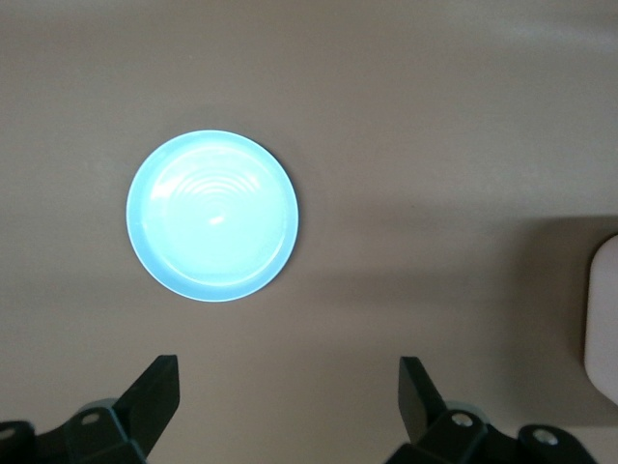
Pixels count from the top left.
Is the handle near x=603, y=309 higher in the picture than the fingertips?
Yes
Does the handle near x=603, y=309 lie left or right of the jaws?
Right
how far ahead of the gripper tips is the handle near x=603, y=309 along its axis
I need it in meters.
Around 0.233 m
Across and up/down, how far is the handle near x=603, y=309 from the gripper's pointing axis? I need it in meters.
0.324 m right; 0.038 m down
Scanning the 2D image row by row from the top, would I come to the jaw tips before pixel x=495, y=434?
Yes
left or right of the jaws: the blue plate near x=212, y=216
Left
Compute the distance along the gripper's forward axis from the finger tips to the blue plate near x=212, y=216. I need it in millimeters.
Around 259 mm
